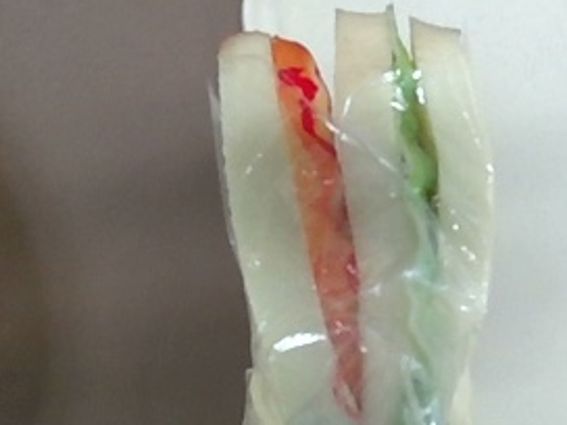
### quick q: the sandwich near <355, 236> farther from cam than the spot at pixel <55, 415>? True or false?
False

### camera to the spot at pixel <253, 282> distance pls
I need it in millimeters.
142 millimeters

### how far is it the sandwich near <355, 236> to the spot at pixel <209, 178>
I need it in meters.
0.228 meters

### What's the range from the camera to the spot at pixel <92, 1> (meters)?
0.354 meters

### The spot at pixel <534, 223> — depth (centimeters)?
32.2 centimeters

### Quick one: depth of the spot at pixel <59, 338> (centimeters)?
40.6 centimeters

